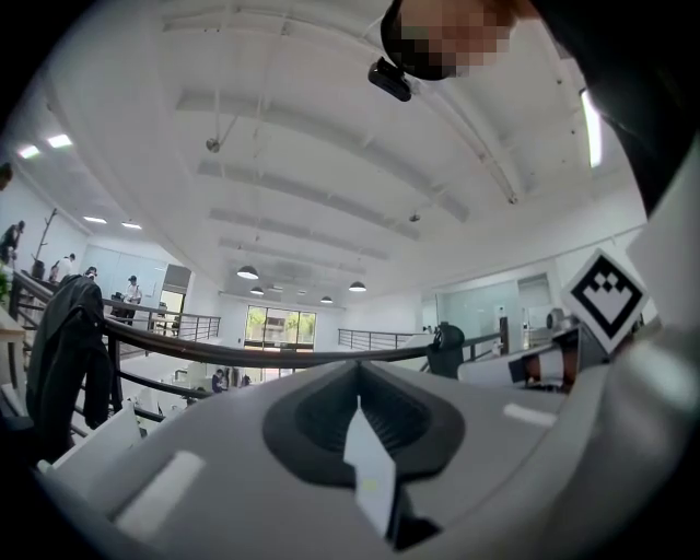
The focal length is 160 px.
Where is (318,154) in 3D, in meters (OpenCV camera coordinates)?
(-0.574, -2.079, 2.313)

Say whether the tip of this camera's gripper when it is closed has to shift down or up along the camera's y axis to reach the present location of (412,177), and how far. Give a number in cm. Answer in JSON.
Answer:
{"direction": "up", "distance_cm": 184.8}

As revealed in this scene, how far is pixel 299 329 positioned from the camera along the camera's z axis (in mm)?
6076

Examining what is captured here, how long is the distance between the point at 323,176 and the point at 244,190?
1.73 metres

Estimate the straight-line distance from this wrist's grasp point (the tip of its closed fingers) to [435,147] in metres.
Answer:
3.06

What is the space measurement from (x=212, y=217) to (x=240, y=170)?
164.0 centimetres

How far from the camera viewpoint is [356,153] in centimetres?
204.5

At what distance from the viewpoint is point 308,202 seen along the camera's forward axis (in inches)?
132.65

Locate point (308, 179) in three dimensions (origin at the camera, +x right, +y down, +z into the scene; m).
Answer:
(-0.863, -1.948, 2.850)

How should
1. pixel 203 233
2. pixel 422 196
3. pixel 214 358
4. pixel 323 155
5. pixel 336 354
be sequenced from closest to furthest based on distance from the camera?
pixel 214 358 → pixel 336 354 → pixel 323 155 → pixel 422 196 → pixel 203 233

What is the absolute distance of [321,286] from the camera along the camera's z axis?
6.61m

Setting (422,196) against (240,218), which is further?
(240,218)

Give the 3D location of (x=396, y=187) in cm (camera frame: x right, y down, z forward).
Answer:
(83.5, -181.6, 292.3)

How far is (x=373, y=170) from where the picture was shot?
2573mm

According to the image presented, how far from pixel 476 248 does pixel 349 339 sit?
5.24 metres

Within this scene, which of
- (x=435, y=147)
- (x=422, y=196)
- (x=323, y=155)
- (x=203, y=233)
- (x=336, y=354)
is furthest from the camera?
(x=203, y=233)

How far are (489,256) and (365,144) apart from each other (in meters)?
3.11

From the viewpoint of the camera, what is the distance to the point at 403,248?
502.8cm

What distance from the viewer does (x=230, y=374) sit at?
15.100ft

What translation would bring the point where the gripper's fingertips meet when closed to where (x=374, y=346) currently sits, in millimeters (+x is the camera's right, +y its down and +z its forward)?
(704, 2187, 5257)

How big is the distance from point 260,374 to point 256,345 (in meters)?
1.07

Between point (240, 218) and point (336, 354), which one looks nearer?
point (336, 354)

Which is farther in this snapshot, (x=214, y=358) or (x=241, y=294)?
(x=241, y=294)

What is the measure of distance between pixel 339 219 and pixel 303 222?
0.95 m

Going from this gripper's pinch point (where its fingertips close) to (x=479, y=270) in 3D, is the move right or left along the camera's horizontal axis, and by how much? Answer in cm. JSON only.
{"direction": "right", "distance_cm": 261.1}

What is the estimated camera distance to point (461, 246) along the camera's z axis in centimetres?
344.3

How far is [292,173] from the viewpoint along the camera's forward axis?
2676mm
